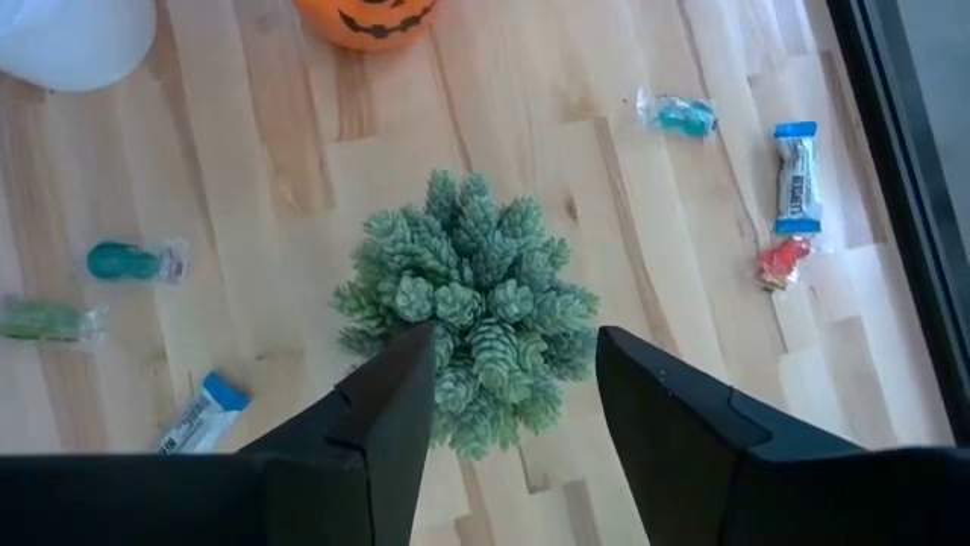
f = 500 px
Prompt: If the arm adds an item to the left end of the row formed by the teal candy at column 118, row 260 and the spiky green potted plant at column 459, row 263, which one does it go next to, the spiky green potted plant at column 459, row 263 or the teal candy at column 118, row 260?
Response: The teal candy.

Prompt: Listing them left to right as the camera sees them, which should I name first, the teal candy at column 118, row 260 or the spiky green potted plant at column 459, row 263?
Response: The teal candy.

